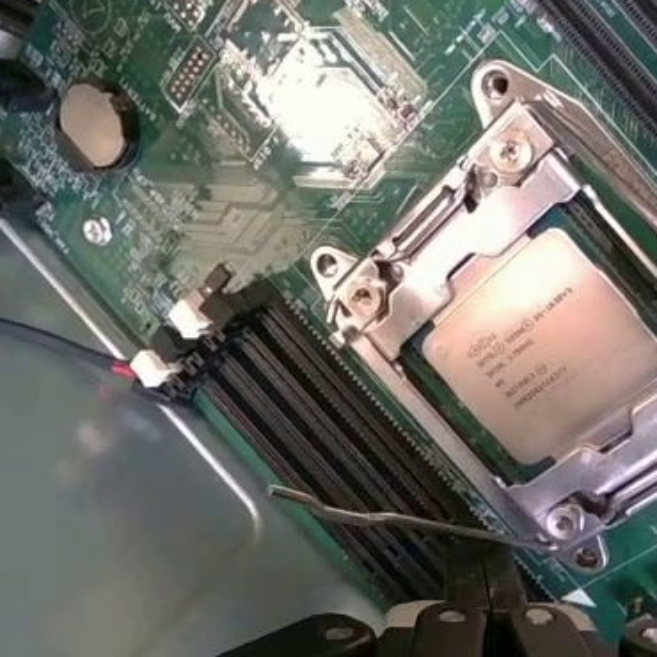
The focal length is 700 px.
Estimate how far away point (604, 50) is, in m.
0.130
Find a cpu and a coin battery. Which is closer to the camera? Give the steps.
Cpu: pixel (572, 348), depth ≈ 14.6 cm
Coin battery: pixel (94, 125), depth ≈ 17.2 cm
Comparison: 14.6 < 17.2
Closer: cpu
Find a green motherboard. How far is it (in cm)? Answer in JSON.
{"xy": [304, 91], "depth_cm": 15.6}
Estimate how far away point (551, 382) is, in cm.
15.0
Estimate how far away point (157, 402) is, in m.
0.193
